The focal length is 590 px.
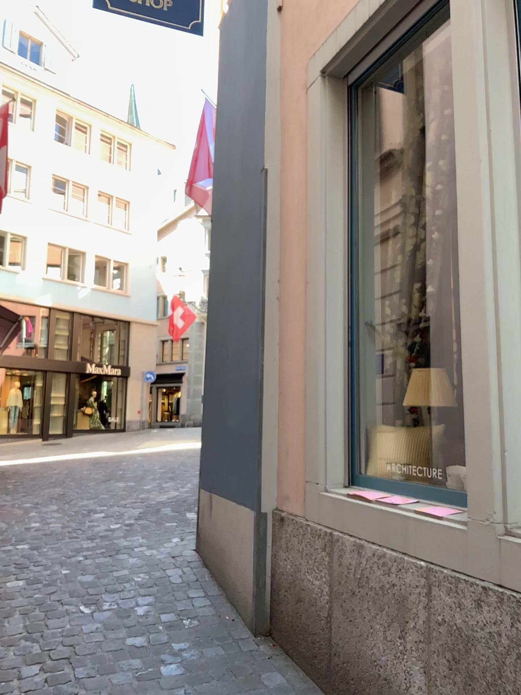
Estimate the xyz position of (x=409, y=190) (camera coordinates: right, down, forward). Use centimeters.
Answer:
(75, -79, 298)

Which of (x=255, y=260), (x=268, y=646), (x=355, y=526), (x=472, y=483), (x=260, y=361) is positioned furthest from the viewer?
(x=255, y=260)

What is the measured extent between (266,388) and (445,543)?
140 cm

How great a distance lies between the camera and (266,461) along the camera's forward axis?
10.0 feet

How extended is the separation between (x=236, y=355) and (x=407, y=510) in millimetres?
1655

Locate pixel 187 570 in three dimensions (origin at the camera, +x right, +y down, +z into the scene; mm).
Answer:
(-468, 1413, 3693)

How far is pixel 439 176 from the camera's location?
279cm

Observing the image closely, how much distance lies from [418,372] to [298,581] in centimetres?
111

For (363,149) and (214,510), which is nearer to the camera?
(363,149)

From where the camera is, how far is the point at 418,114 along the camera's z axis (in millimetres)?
2979

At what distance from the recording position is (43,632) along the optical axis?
9.38 feet

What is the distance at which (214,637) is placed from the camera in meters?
2.88

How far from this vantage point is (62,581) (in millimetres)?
3482

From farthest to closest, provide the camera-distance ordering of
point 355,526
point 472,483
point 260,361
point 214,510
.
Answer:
1. point 214,510
2. point 260,361
3. point 355,526
4. point 472,483

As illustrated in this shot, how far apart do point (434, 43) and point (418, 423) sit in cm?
172

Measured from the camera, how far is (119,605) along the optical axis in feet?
10.4

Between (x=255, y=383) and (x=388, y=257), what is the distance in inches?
38.3

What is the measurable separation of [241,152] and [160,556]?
2687 mm

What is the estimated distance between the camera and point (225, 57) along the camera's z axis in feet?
13.4

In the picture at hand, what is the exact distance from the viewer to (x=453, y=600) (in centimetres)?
180

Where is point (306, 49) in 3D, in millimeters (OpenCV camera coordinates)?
(236, -1553, 3072)

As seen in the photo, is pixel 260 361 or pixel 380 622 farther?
pixel 260 361

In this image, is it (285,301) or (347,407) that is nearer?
(347,407)
